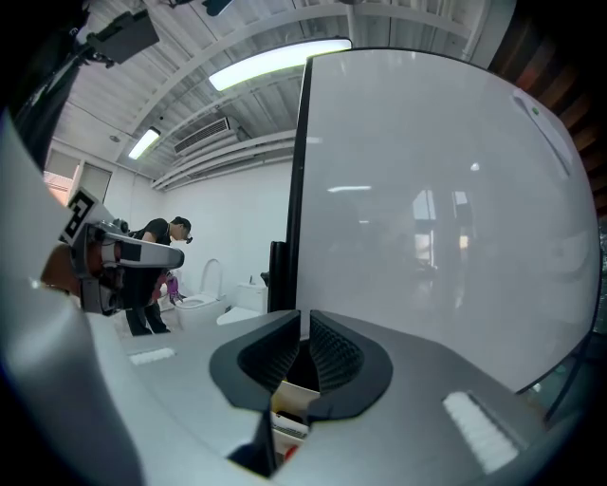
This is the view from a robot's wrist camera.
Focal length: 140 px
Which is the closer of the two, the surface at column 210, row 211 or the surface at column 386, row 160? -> surface at column 386, row 160
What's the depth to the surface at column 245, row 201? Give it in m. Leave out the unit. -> 2.13
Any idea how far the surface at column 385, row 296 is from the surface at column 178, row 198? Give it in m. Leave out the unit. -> 4.09
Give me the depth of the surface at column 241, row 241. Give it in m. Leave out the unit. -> 2.07
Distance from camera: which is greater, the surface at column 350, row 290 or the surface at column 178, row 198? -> surface at column 178, row 198
